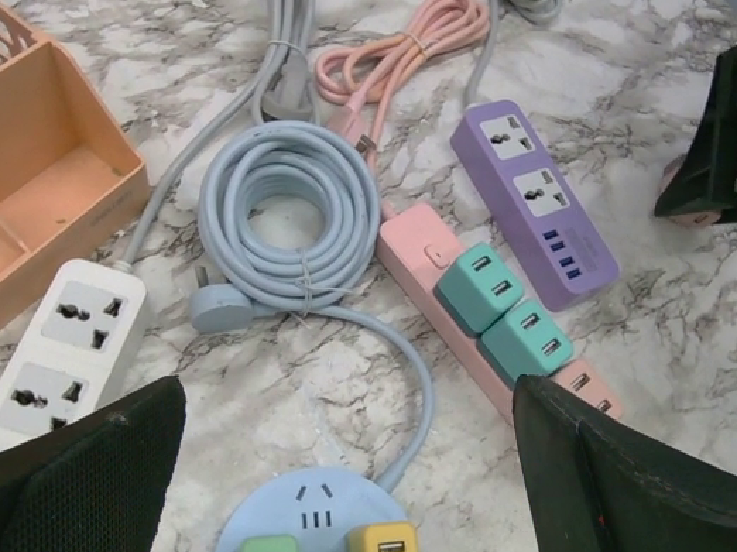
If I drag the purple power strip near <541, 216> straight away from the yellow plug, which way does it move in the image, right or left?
right
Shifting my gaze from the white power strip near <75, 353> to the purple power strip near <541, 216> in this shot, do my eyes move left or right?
right
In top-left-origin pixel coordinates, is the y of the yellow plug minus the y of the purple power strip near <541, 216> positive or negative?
positive
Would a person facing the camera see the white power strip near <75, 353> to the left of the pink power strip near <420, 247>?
no
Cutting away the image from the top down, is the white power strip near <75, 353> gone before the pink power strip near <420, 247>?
no
